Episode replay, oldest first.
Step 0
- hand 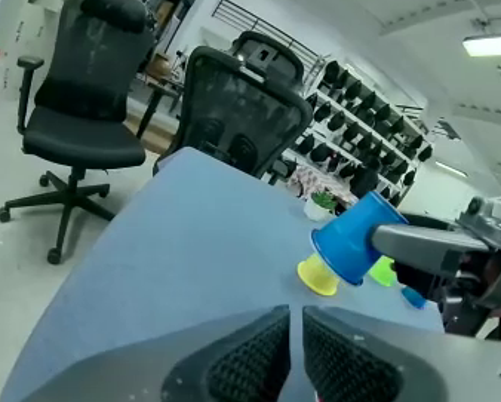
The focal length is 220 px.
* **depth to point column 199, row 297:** 0.22 meters
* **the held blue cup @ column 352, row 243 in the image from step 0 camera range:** 0.18 meters
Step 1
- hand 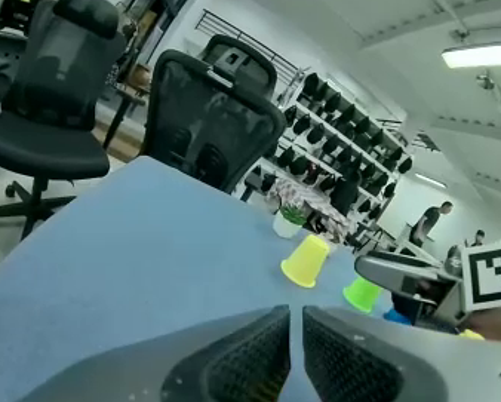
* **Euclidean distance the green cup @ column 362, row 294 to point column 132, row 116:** 3.51 meters
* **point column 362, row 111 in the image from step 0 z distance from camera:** 2.39 meters
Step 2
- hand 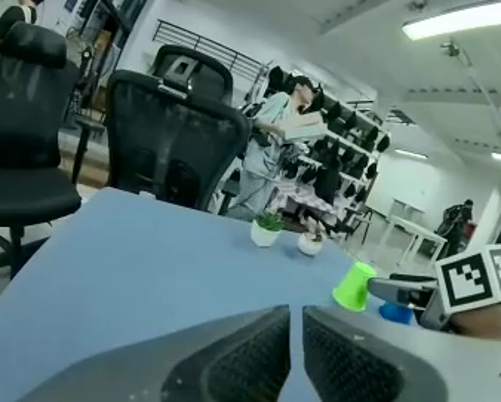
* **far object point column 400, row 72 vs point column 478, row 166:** Point column 478, row 166
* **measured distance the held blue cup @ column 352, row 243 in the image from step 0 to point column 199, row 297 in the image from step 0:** 0.16 meters
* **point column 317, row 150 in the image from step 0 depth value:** 2.50 meters
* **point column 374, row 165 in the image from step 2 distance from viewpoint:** 2.88 meters
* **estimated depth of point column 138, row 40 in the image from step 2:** 5.53 meters
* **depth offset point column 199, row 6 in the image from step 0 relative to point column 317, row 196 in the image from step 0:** 4.72 meters
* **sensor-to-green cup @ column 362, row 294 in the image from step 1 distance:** 0.39 meters
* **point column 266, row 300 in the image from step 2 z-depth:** 0.34 meters
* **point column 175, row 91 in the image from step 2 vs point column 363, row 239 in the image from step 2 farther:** Point column 363, row 239 in the image from step 2
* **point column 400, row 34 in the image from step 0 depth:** 2.01 meters
